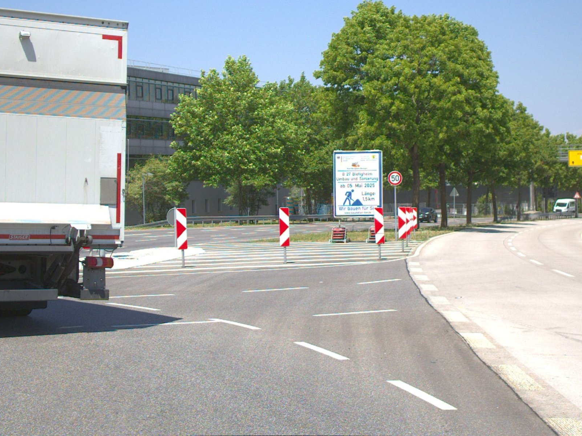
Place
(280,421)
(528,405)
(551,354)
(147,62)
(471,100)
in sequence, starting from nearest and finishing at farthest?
1. (280,421)
2. (528,405)
3. (551,354)
4. (147,62)
5. (471,100)

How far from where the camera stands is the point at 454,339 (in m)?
14.0

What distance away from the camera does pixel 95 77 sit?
13.6 m

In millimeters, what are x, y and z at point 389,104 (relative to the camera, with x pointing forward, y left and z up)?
(70058, -5502, 6322)

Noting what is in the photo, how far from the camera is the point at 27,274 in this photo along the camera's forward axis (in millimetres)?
14606

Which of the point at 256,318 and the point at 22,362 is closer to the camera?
the point at 22,362

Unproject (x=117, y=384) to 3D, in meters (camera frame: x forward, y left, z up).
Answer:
(10.16, 1.42, -1.35)

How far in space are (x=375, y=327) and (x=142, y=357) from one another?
13.9ft

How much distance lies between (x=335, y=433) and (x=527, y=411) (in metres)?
1.69

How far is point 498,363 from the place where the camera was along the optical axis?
12.0m

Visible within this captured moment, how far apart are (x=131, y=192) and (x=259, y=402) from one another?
498 cm

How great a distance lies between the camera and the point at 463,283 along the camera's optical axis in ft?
79.7

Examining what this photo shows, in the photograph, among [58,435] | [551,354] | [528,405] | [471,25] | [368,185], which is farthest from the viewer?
[471,25]

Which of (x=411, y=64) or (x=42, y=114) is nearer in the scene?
(x=42, y=114)

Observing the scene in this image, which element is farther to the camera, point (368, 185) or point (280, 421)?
point (368, 185)

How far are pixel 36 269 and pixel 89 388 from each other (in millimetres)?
4140

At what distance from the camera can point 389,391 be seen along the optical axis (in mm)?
10064

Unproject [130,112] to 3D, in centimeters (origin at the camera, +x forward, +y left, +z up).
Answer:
(1382, 179, 117)

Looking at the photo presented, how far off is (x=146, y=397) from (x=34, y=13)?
534cm

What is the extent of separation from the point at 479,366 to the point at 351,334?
2.98 meters

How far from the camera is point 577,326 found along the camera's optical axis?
622 inches

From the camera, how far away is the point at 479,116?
70162mm

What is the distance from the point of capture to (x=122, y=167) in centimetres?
1378
